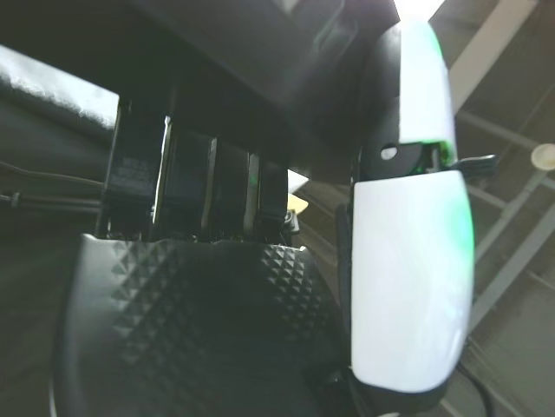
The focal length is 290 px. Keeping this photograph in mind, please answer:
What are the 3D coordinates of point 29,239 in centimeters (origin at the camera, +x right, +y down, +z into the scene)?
(-40.8, 1.6, 44.7)

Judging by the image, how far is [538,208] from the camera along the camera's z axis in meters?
1.963

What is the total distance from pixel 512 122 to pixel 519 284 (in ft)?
3.919

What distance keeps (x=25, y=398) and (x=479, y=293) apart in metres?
2.579

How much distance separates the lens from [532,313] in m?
2.153

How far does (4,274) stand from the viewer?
406 mm

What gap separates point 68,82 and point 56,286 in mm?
311

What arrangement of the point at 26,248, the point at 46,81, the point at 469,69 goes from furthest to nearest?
1. the point at 469,69
2. the point at 26,248
3. the point at 46,81

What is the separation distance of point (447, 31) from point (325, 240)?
1.876 metres

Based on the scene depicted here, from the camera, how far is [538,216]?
1.965 metres

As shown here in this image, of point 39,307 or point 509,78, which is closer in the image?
point 39,307

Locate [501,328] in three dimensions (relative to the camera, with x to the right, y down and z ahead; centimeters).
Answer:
(170.4, 78.6, 223.6)

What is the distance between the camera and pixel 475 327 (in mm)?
2281

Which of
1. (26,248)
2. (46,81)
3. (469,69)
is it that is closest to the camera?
(46,81)

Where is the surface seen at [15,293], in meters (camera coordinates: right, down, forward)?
(-0.394, 0.092, 0.405)

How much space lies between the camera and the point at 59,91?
1.069ft

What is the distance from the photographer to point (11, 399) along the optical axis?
353 mm

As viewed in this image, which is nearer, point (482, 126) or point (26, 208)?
point (26, 208)

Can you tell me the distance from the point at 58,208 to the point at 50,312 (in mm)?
175

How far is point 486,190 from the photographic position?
2060 millimetres

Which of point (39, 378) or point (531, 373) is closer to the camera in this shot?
point (39, 378)

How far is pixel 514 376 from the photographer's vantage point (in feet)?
7.273

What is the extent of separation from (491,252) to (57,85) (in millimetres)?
2522
